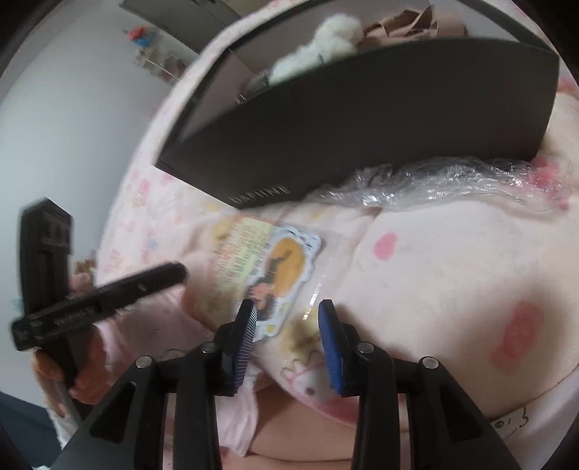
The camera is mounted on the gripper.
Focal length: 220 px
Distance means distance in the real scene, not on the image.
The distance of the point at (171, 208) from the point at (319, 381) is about 13.8 in.
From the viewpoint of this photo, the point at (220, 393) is 2.7 in away.
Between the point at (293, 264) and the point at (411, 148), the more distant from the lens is the point at (293, 264).
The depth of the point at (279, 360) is 5.8 in.
